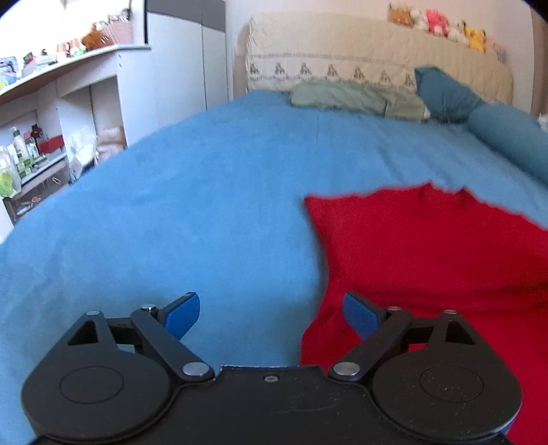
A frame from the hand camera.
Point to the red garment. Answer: (427, 246)
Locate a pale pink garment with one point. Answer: No pale pink garment visible
